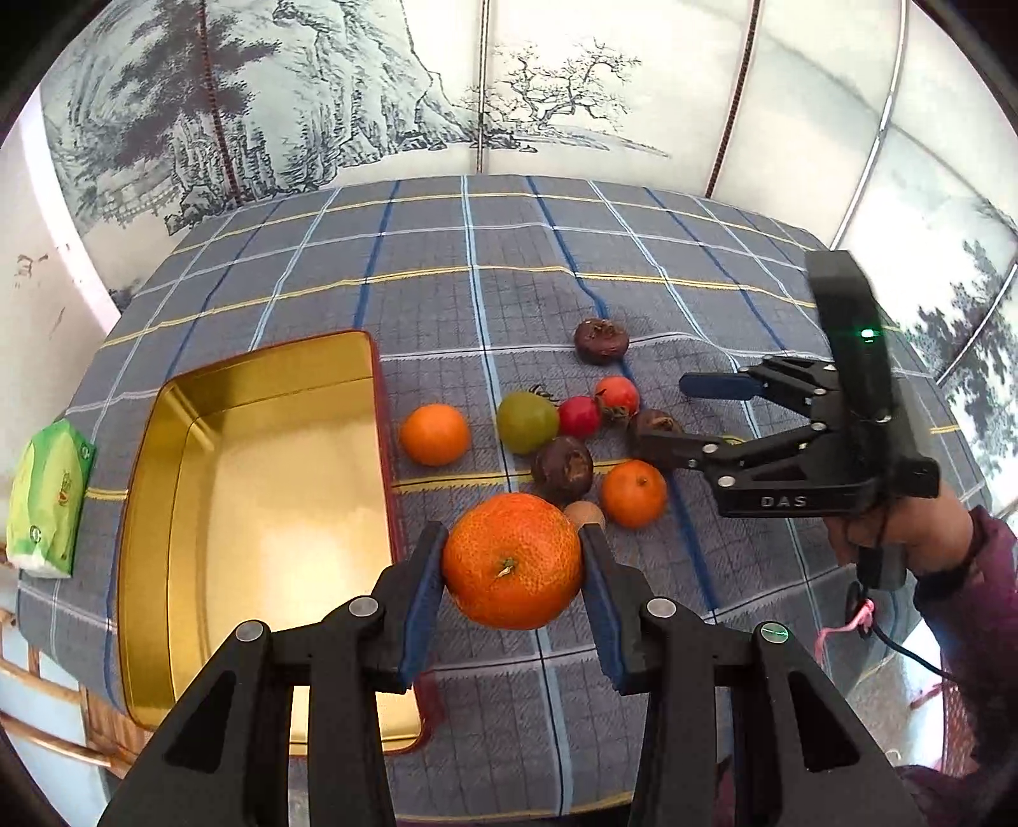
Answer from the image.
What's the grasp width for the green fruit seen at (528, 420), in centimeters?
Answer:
3.6 centimeters
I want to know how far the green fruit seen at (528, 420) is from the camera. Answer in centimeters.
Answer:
22.6 centimeters
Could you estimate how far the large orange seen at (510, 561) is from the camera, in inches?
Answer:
3.8 inches
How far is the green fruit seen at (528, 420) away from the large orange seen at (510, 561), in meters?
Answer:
0.136 meters
